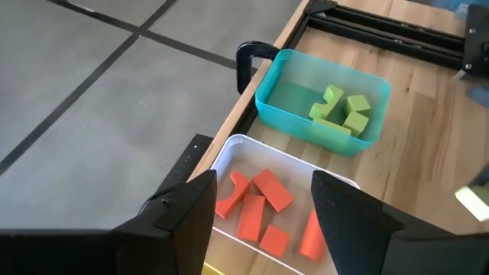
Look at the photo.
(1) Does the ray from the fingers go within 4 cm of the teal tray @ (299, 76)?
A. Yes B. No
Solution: B
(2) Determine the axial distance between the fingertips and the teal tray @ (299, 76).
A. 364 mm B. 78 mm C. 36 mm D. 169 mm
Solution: A
